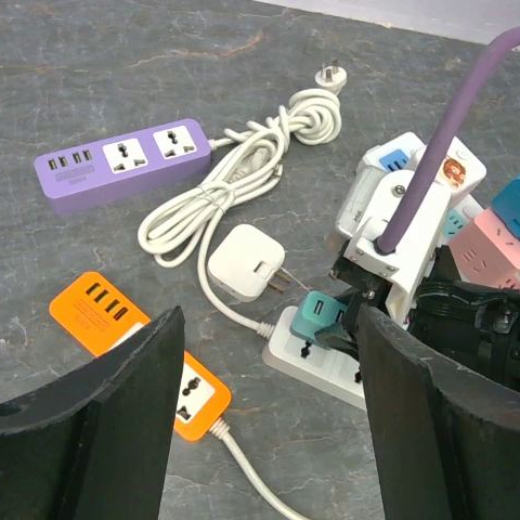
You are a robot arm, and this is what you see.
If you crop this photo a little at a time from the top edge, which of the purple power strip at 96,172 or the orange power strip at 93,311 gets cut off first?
the purple power strip
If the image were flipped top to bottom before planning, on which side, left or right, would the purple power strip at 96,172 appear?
left
